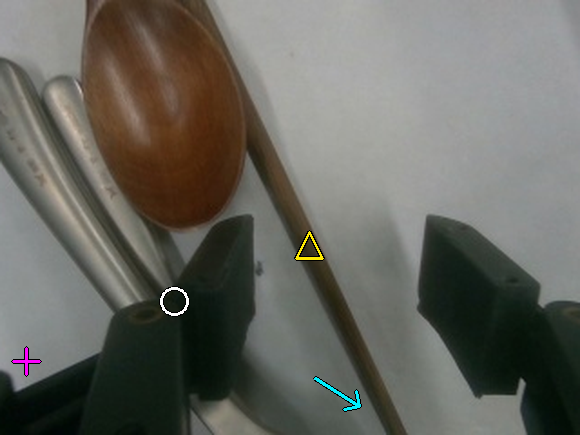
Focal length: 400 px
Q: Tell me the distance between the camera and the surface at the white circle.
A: ~2.7 inches
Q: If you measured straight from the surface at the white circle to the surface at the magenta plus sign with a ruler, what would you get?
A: ~3.3 inches
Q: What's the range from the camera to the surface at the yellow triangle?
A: ~4.7 inches
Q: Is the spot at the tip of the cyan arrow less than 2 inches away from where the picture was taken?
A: No
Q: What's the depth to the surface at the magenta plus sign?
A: ~4.8 inches
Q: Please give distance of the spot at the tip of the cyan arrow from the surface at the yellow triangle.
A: ~2.1 inches
